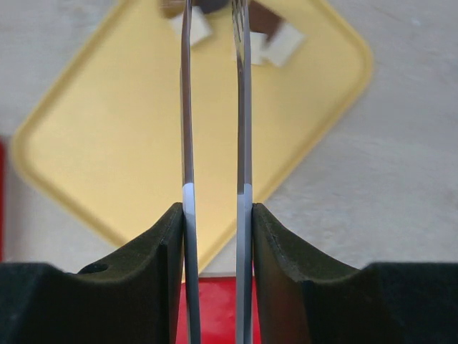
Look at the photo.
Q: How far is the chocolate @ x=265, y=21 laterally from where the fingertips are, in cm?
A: Close to 4.1 cm right.
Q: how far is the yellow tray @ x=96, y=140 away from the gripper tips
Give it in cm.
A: It's 19.8 cm.
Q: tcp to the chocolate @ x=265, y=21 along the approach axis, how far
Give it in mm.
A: About 199 mm, forward only.
